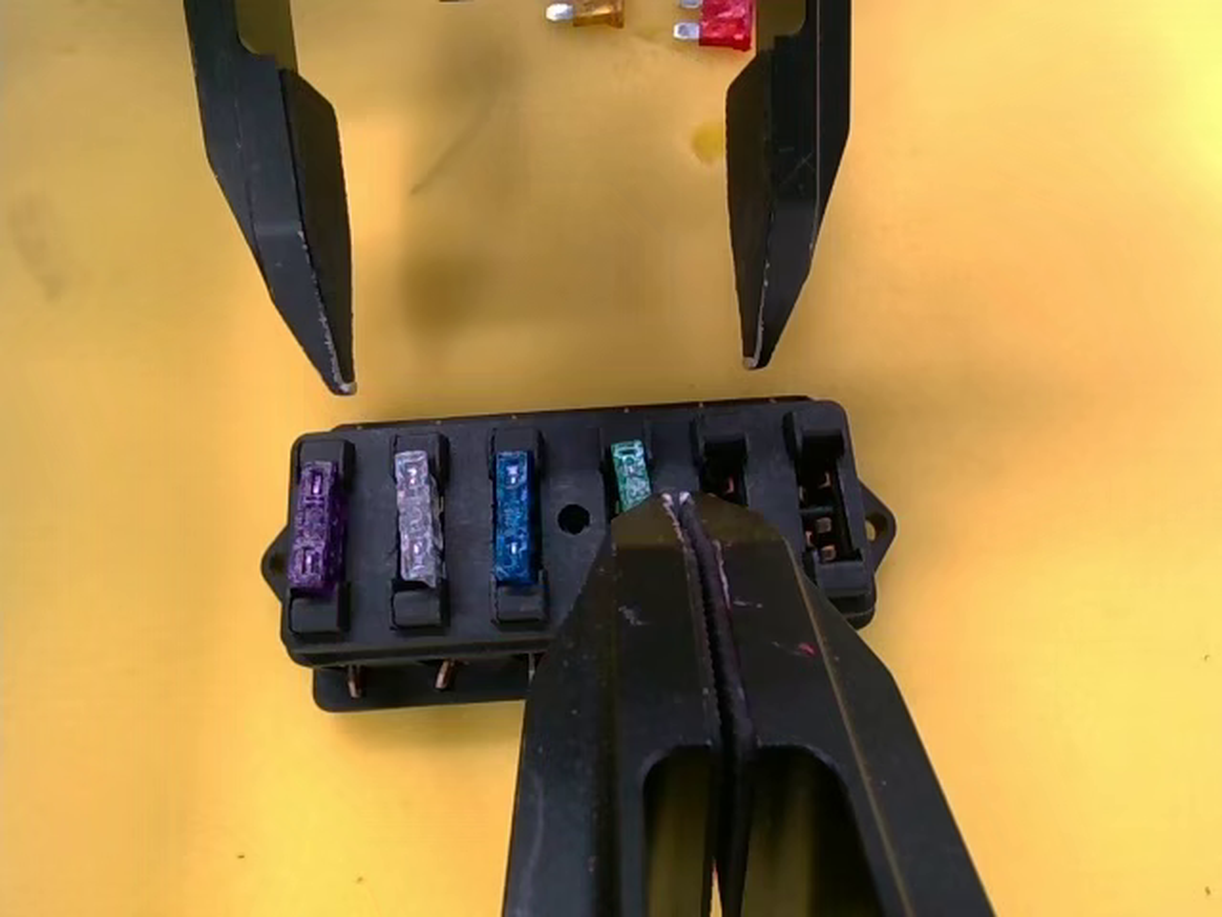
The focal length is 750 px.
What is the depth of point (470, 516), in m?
0.119
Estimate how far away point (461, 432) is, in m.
0.124
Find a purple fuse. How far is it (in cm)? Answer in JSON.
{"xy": [316, 554], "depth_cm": 11.3}
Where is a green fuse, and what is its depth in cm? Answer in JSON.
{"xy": [625, 453], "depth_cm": 11.9}
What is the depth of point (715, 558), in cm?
7.4
